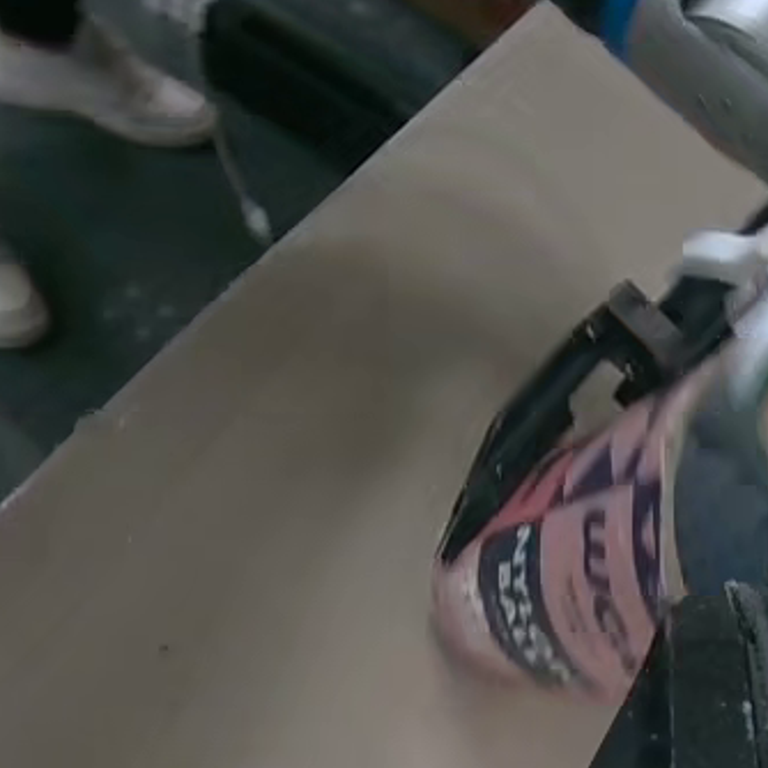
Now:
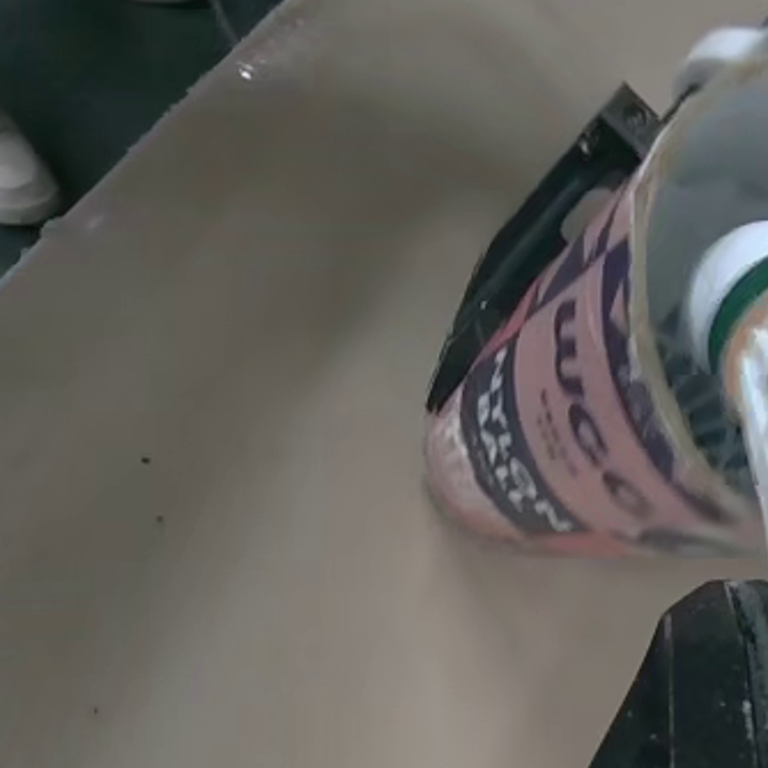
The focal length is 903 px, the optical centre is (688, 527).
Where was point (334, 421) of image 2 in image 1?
[346, 571]
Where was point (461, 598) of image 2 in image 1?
[458, 746]
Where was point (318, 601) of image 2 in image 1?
[322, 746]
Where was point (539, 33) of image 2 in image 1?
[548, 217]
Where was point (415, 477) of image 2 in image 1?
[419, 626]
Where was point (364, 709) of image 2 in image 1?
out of view
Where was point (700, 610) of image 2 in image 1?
on the gripper
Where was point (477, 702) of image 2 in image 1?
out of view
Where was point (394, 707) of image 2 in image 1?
out of view
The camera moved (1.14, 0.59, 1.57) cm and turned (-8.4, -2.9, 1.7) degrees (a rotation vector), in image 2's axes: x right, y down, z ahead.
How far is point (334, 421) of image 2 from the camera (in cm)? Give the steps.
Same point in image 1: (346, 571)
Lens distortion: small
Corrected for the turn = (346, 571) rotated by (8.4, 2.9, -1.7) degrees = (396, 448)
Disparity in x = 396 - 334 = 62 px
Pixels from centre = 396 - 688 = -292 px
Depth = (focal length * move right - pixels from centre * move ahead) / disparity = (903 * 1.14 - (-292) * 1.57) / 62 = (1029.42 - (-458.44)) / 62 = 1487.86 / 62 = 24.0 cm
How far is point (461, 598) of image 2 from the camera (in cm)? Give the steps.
Same point in image 1: (458, 746)
Lens distortion: small
Corrected for the turn = (458, 746) rotated by (8.4, 2.9, -1.7) degrees = (516, 614)
Disparity in x = 516 - 461 = 55 px
Pixels from centre = 516 - 688 = -172 px
Depth = (focal length * move right - pixels from centre * move ahead) / disparity = (903 * 1.14 - (-172) * 1.57) / 55 = (1029.42 - (-270.04)) / 55 = 1299.46 / 55 = 23.6 cm
